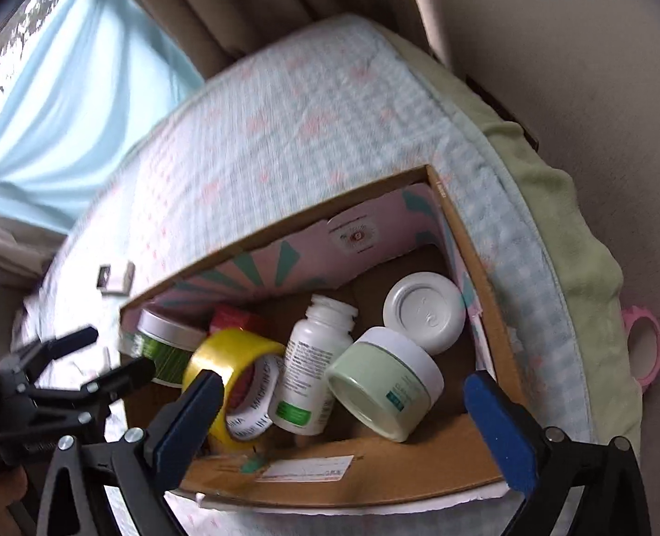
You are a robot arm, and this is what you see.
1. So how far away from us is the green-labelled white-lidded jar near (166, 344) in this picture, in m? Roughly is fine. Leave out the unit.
0.22
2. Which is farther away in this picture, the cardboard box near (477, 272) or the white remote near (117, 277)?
white remote
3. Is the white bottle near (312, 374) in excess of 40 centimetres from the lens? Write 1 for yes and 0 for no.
0
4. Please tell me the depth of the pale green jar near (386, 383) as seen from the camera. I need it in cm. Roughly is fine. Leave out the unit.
15
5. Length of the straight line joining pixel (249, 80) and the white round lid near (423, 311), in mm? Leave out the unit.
528
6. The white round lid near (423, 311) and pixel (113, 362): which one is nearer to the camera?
white round lid near (423, 311)
